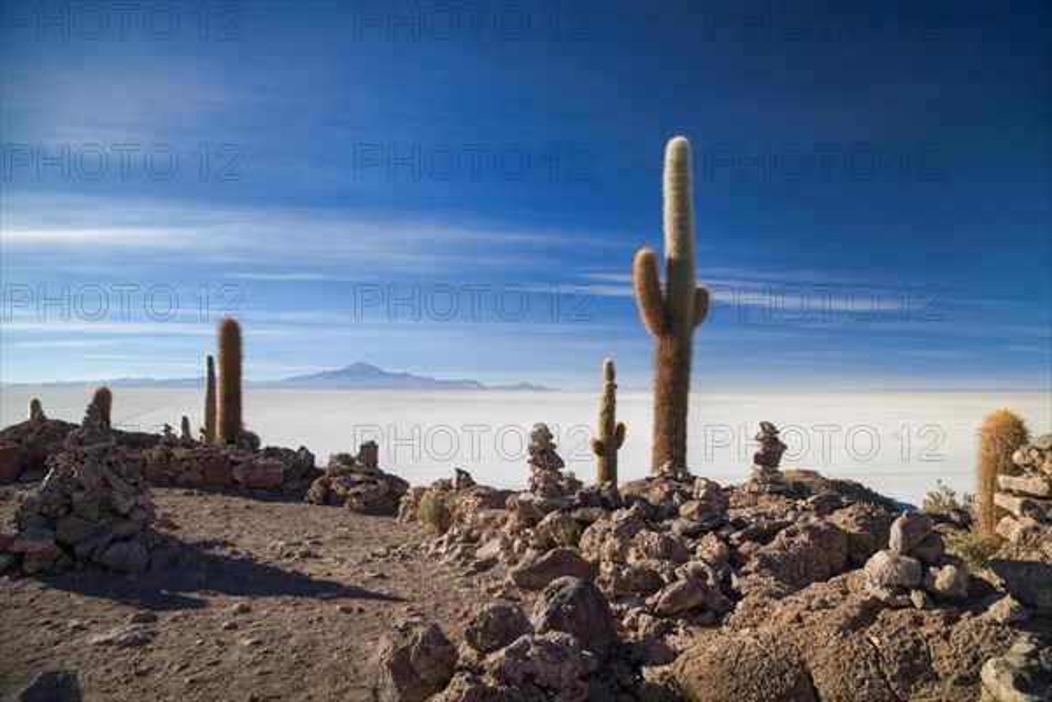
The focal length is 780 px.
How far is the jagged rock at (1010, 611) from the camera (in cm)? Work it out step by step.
Edges: (986, 612), (1028, 612)
Real span ≈ 32.4 cm
Apparent span = 1028 - 986 = 42 px
Depth = focal length * real span / apparent span = 780 * 32.4 / 42 = 601.7 cm
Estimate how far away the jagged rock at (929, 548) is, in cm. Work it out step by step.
Edges: (942, 537), (919, 560)
Real span ≈ 26.9 cm
Apparent span = sqrt((942 - 919)^2 + (560 - 537)^2) = 33 px
Depth = focal length * real span / apparent span = 780 * 26.9 / 33 = 635.8 cm
